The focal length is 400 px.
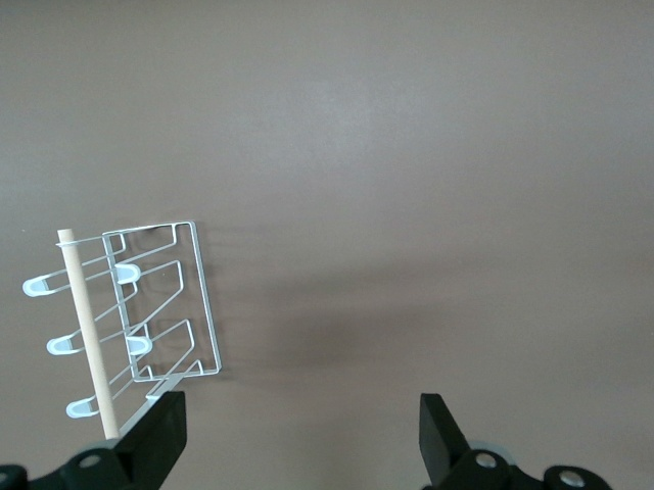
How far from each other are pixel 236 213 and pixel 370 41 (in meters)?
0.29

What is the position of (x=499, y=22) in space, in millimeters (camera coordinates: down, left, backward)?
(-284, -212, -492)

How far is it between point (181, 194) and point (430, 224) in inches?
13.59

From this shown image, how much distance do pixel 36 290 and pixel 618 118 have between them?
725mm

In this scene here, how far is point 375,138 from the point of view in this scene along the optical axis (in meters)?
0.52

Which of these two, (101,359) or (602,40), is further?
(602,40)

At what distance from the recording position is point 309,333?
0.57 meters

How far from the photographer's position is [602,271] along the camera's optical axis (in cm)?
53.7

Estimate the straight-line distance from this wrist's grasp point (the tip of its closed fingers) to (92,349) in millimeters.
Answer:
348

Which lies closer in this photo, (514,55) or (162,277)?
(514,55)

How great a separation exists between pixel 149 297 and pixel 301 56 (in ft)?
1.30

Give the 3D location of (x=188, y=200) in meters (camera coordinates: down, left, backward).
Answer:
(-0.068, 0.197, -0.548)

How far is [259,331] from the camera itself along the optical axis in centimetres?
57.5

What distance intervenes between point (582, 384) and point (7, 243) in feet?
2.82

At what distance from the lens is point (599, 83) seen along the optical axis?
1.633ft

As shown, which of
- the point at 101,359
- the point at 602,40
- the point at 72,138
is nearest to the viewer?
the point at 101,359

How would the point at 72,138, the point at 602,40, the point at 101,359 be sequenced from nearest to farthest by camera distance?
the point at 101,359 < the point at 602,40 < the point at 72,138

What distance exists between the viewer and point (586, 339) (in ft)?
1.82

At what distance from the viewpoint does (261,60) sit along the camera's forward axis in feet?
1.68

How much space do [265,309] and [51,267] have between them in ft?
1.05

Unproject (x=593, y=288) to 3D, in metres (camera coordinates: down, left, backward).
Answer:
(0.054, -0.363, -0.542)

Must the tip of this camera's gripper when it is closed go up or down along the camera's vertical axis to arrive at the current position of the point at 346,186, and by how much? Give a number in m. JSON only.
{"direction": "up", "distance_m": 0.147}

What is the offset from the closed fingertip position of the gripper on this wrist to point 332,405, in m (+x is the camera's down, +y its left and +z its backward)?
(0.171, -0.014, -0.424)

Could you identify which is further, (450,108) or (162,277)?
(162,277)

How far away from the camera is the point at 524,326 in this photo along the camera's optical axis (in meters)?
0.56

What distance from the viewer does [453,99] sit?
1.672 feet

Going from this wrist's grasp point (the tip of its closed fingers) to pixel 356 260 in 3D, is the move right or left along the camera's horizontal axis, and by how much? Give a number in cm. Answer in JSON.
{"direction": "right", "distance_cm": 4.6}
